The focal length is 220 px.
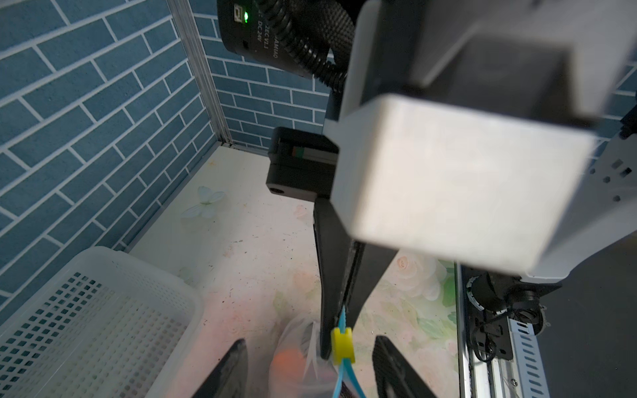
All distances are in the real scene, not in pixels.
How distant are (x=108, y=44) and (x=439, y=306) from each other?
0.787 metres

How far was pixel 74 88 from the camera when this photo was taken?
15.03 inches

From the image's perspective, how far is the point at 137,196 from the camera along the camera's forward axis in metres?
0.535

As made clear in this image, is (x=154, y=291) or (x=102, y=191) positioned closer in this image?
(x=154, y=291)

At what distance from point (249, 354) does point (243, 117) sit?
62.1 cm

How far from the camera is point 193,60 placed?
1.929 ft

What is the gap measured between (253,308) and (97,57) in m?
0.518

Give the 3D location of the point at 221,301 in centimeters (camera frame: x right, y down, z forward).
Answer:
(-17.9, 15.8, 45.1)

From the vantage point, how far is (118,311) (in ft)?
1.429

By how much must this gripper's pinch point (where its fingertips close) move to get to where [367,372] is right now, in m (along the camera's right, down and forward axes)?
(0.101, 0.199, 0.290)

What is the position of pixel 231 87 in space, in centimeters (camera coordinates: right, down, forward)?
(-22.7, -35.0, 64.2)

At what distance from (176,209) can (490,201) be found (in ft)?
2.173

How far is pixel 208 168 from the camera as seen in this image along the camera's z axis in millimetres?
666

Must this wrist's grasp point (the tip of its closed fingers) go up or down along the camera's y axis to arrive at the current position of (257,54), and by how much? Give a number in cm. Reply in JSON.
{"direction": "up", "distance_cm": 12.9}

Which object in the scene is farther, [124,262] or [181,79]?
[181,79]

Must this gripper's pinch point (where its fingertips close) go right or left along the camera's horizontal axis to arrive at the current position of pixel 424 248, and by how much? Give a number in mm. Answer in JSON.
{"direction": "right", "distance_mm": 22}

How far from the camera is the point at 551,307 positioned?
0.443 meters

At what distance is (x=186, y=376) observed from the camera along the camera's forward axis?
381 mm

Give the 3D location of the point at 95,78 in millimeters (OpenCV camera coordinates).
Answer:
(-390, -238, 406)

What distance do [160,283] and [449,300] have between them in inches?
21.33

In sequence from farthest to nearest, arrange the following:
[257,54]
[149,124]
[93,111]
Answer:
[149,124] > [93,111] > [257,54]

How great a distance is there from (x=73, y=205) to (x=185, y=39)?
43.5 centimetres

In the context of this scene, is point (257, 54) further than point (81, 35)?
No

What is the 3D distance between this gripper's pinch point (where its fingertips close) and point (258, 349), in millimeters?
365

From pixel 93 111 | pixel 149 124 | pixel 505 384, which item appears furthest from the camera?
pixel 149 124

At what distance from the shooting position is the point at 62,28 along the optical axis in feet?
1.157

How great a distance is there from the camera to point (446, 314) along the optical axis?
1.433ft
